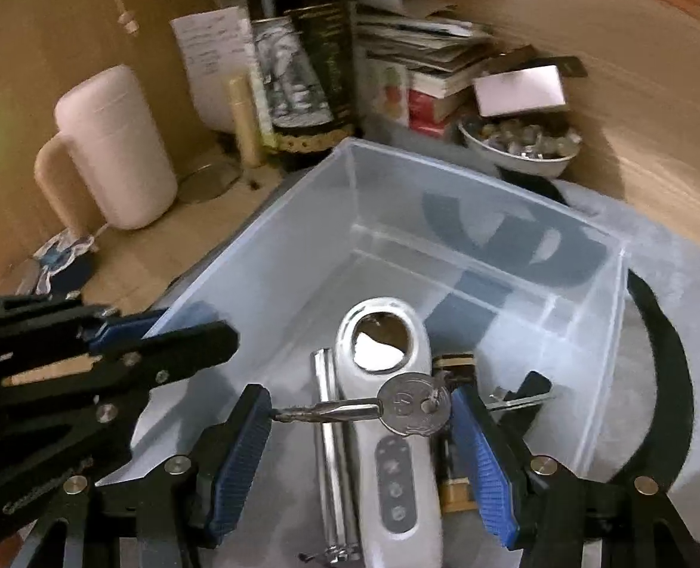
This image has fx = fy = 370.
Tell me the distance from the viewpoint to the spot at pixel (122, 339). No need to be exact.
12cm
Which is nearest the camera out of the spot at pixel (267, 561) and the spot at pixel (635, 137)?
the spot at pixel (267, 561)
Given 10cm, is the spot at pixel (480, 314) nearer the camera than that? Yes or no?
no
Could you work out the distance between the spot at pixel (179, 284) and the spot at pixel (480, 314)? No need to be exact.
20cm
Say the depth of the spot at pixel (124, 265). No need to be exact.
29cm
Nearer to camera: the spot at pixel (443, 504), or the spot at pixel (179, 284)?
the spot at pixel (443, 504)
